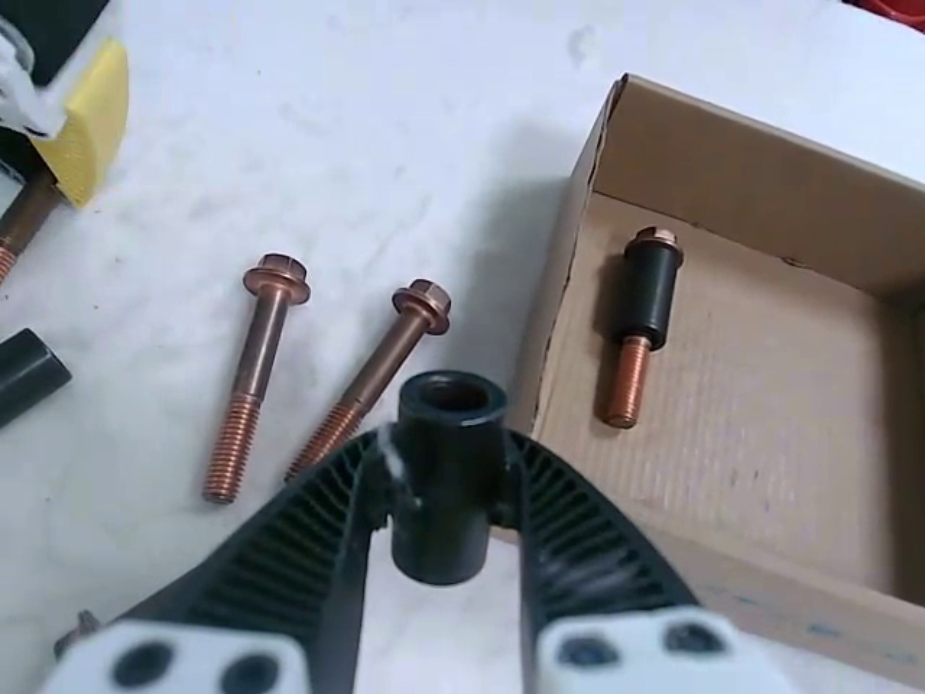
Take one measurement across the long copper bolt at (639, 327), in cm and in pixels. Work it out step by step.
True size ~ 1.8 cm
Edge pixels: (618, 325), (666, 331)
Size in pixels = sqrt((666 - 618)**2 + (331 - 325)**2) = 48 px
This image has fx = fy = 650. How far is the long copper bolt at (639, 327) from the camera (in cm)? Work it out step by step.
Depth = focal length * true size / size in pixels = 650 * 1.8 / 48 = 24.4 cm
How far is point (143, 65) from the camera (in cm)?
28.5
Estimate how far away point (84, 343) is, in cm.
20.7
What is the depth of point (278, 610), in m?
0.08
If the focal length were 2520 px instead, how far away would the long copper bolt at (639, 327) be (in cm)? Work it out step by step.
Depth = focal length * true size / size in pixels = 2520 * 1.8 / 48 = 94.5 cm
